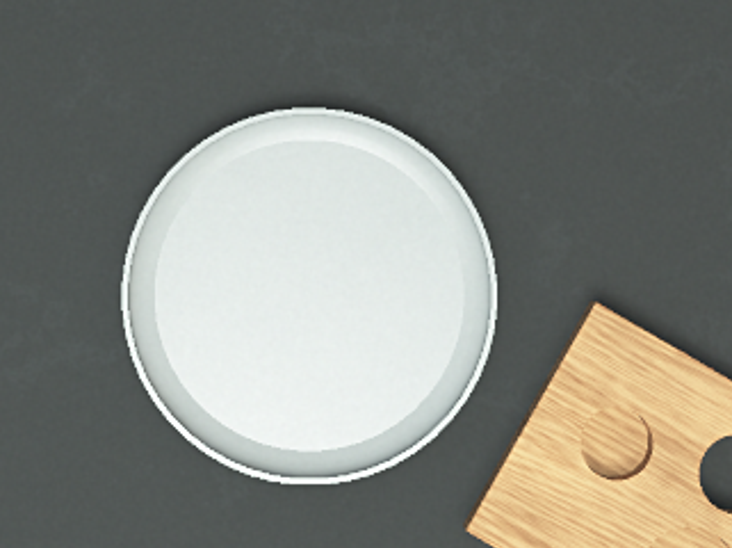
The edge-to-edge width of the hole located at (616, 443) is 33 mm.
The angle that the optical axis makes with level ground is 87°.
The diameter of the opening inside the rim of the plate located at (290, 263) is 167 mm.
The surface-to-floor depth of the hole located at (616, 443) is 11 mm.
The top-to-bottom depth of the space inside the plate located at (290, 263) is 10 mm.
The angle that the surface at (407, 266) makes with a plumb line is 90°.
